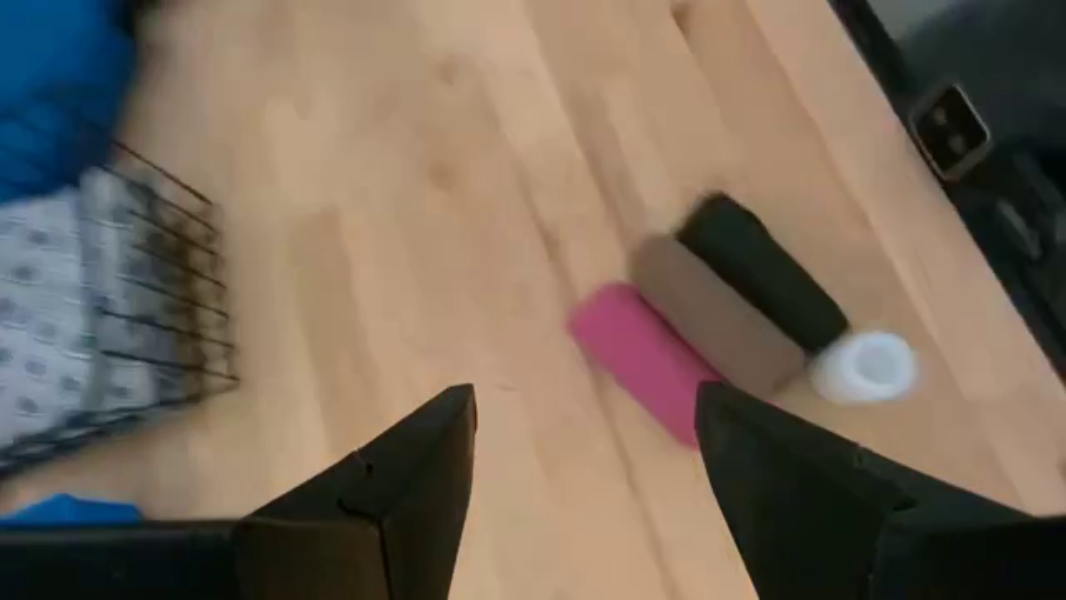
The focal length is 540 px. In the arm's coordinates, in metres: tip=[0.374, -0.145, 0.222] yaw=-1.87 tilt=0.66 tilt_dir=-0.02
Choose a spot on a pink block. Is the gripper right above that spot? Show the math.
Pink block: at (642, 360)
Going straight down, the gripper lands at: (636, 439)
Offset right in the picture ≈ 0.006 m
Offset up in the picture ≈ 0.042 m
Picture right, in the arm's axes = (cos(yaw), sin(yaw)) = (cos(-1.87), sin(-1.87)) = (-0.295, -0.956)
Picture up, in the arm's axes = (-sin(yaw), cos(yaw)) = (0.956, -0.295)
Move = offset right × picture right + offset up × picture up = 0.006 × (-0.295, -0.956) + 0.042 × (0.956, -0.295) = (0.038, -0.018) m
New position = tip + move = (0.374, -0.145) + (0.038, -0.018) = (0.412, -0.163) m
Length of the move = √(0.038² + (-0.018)²) = 0.042 m
Lined up (within 0.02 m)? 0.042 ≥ 0.02, so no
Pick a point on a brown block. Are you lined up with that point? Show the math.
Brown block: at (725, 317)
Going straight down, the gripper lands at: (636, 439)
Offset right in the picture ≈ 0.052 m
Offset up in the picture ≈ 0.060 m
Picture right, in the arm's axes = (cos(yaw), sin(yaw)) = (cos(-1.87), sin(-1.87)) = (-0.295, -0.956)
Picture up, in the arm's axes = (-sin(yaw), cos(yaw)) = (0.956, -0.295)
Move = offset right × picture right + offset up × picture up = 0.052 × (-0.295, -0.956) + 0.060 × (0.956, -0.295) = (0.042, -0.067) m
New position = tip + move = (0.374, -0.145) + (0.042, -0.067) = (0.416, -0.212) m
Length of the move = √(0.042² + (-0.067)²) = 0.079 m
Lined up (within 0.02 m)? 0.079 ≥ 0.02, so no
